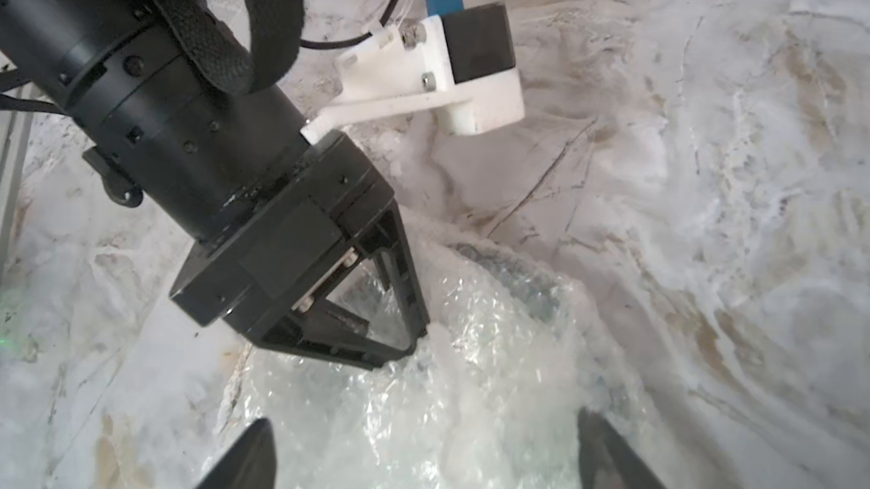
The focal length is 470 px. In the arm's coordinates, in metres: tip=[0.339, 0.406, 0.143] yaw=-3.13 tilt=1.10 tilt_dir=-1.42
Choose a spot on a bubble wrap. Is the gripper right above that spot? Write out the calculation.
Bubble wrap: at (426, 483)
Going straight down, the gripper lands at: (496, 480)
Error right in the picture ≈ -0.026 m
Error up in the picture ≈ 0.000 m
Picture right, in the arm's axes = (cos(yaw), sin(yaw)) = (cos(-3.13), sin(-3.13)) = (-1.000, -0.012)
Picture up, in the arm's axes = (-sin(yaw), cos(yaw)) = (0.012, -1.000)
Move = error right × picture right + error up × picture up = -0.026 × (-1.000, -0.012) + 0.000 × (0.012, -1.000) = (0.026, 0.000) m
Target = tip + move = (0.339, 0.406) + (0.026, 0.000) = (0.365, 0.406) m
Distance to move = √(0.026² + 0.000²) = 0.026 m
Lined up (within 0.02 m)? 0.026 ≥ 0.02, so no
